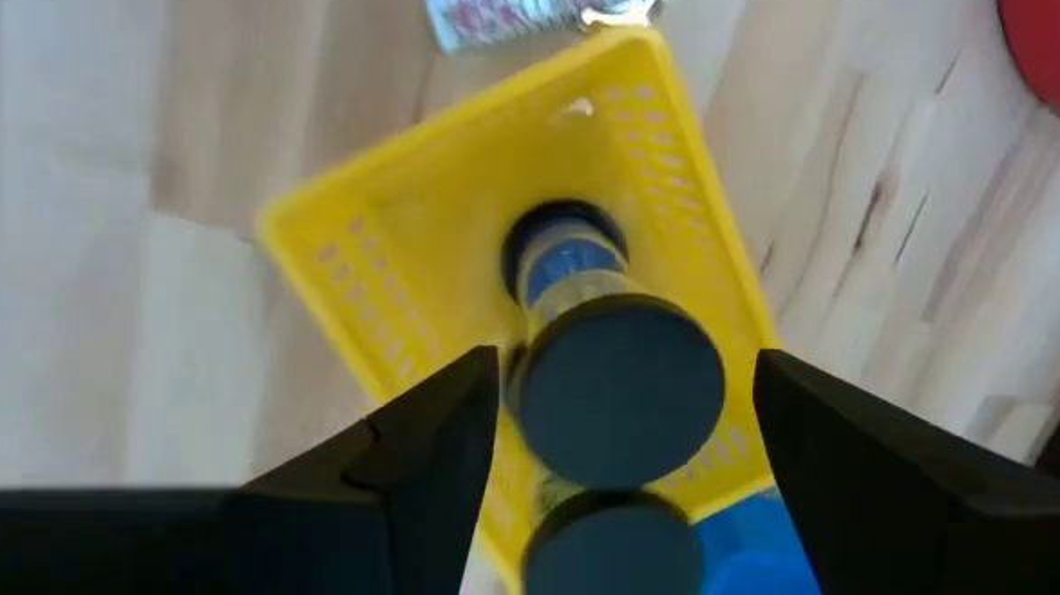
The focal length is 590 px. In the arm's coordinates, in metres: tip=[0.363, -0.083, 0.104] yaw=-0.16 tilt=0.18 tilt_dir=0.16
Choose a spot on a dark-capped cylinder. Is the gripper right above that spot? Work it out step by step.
Dark-capped cylinder: pixel (617, 378)
Going straight down, the gripper lands at: (614, 346)
Error right in the image ≈ 0.001 m
Error up in the image ≈ -0.008 m
Image right, in the arm's axes = (cos(yaw), sin(yaw)) = (cos(-0.16), sin(-0.16)) = (0.987, -0.159)
Image up, in the arm's axes = (-sin(yaw), cos(yaw)) = (0.159, 0.987)
Move = error right × image right + error up × image up = 0.001 × (0.987, -0.159) + (-0.008) × (0.159, 0.987) = (0.000, -0.008) m
Target = tip + move = (0.363, -0.083) + (0.000, -0.008) = (0.363, -0.091) m
Distance to move = √(0.000² + (-0.008)²) = 0.008 m
Lined up (within 0.02 m)? 0.008 < 0.02, so yes
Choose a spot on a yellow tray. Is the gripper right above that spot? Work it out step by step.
Yellow tray: pixel (355, 270)
Going straight down, the gripper lands at: (614, 346)
Error right in the image ≈ -0.064 m
Error up in the image ≈ -0.001 m
Image right, in the arm's axes = (cos(yaw), sin(yaw)) = (cos(-0.16), sin(-0.16)) = (0.987, -0.159)
Image up, in the arm's axes = (-sin(yaw), cos(yaw)) = (0.159, 0.987)
Move = error right × image right + error up × image up = -0.064 × (0.987, -0.159) + (-0.001) × (0.159, 0.987) = (-0.063, 0.009) m
Target = tip + move = (0.363, -0.083) + (-0.063, 0.009) = (0.300, -0.074) m
Distance to move = √((-0.063)² + 0.009²) = 0.064 m
Lined up (within 0.02 m)? 0.064 ≥ 0.02, so no
